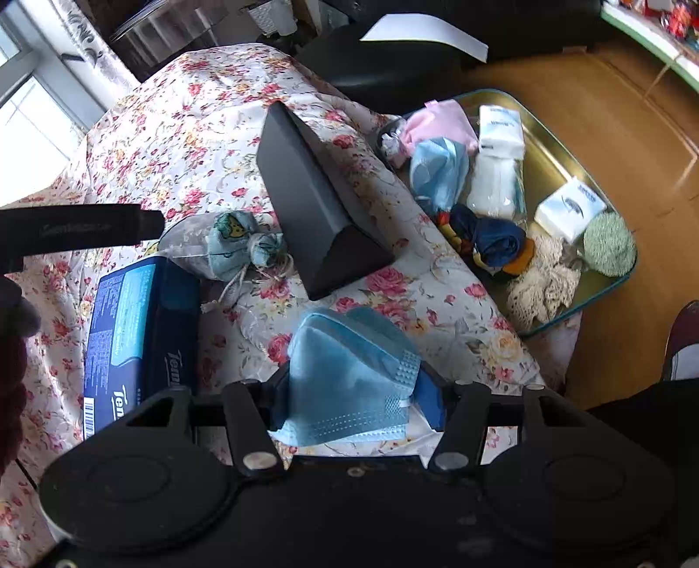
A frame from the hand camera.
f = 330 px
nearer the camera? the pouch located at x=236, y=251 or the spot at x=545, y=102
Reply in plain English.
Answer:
Measured from the camera, the closer of the pouch located at x=236, y=251 and the spot at x=545, y=102 is the pouch located at x=236, y=251.
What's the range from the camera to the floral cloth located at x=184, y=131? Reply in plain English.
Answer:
From where the picture was taken, the floral cloth located at x=184, y=131 is about 35.8 cm away.
